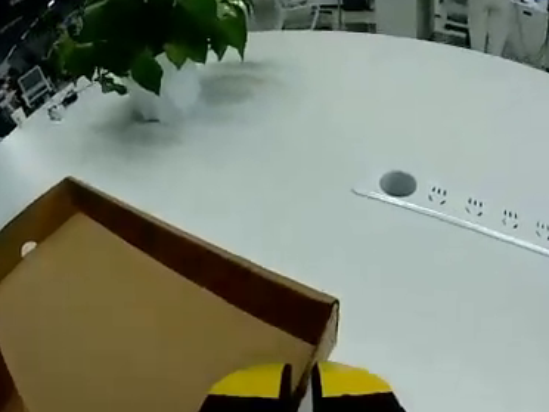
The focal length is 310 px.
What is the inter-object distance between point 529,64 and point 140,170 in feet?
9.489

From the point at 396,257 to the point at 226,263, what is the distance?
0.162m

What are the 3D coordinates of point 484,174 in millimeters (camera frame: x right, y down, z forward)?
(241, -40, 300)

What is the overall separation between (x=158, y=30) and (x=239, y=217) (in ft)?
1.091

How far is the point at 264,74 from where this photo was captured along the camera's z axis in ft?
2.000

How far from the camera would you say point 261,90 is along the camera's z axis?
0.550 meters

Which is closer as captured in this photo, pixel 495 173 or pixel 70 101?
pixel 495 173

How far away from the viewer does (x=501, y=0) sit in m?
1.437

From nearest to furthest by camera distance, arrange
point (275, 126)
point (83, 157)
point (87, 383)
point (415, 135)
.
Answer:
1. point (87, 383)
2. point (415, 135)
3. point (275, 126)
4. point (83, 157)

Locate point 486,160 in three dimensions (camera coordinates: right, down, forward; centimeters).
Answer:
(25.9, -6.1, 31.7)

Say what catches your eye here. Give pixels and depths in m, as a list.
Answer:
- folded-back cardboard lid [121, 335]: 0.169 m

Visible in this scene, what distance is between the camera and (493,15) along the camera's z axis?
1.574 m

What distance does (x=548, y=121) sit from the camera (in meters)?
0.353

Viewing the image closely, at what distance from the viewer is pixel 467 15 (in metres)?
1.892

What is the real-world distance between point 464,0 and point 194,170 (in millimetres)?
2752

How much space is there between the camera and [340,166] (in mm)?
355

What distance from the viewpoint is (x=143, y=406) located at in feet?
0.434

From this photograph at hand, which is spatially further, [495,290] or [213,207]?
[213,207]
